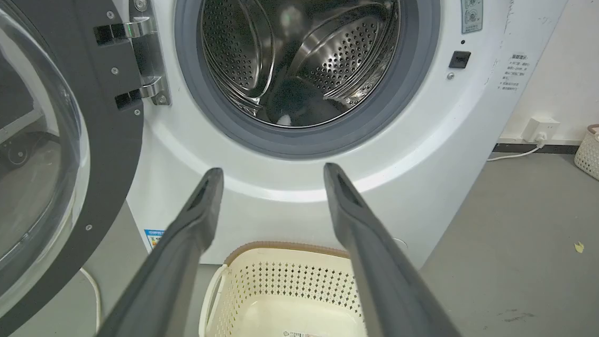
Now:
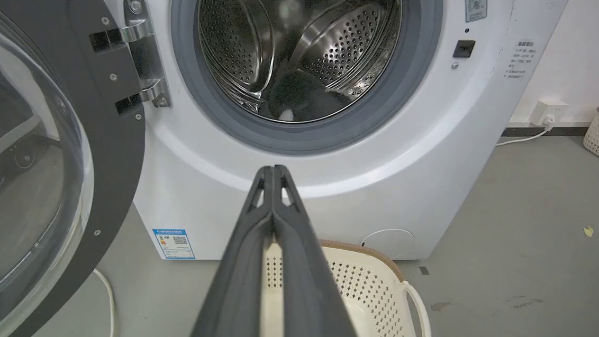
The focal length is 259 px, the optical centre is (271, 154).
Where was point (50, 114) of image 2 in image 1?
[50, 106]
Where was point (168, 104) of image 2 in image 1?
[167, 102]
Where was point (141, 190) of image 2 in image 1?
[134, 188]
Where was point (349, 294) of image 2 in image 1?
[341, 303]
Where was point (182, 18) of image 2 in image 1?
[186, 18]
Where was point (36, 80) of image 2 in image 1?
[37, 69]
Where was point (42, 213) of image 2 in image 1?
[33, 205]
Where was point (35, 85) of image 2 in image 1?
[36, 74]
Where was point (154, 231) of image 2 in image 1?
[146, 231]
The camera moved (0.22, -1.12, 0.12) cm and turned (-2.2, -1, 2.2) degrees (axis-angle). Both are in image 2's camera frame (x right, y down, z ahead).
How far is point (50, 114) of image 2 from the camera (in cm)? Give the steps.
Same point in image 1: (50, 106)
Lens distortion: too large to triangulate
Estimated depth: about 25.1 cm
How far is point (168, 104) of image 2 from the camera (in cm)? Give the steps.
Same point in image 1: (167, 102)
Lens distortion: small
Without the rotation = (167, 102) rotated by (2.2, 1, -2.2) degrees = (169, 96)
Shift in y = 96 - 104 = -8 px, too small to triangulate
Estimated depth: about 38.3 cm
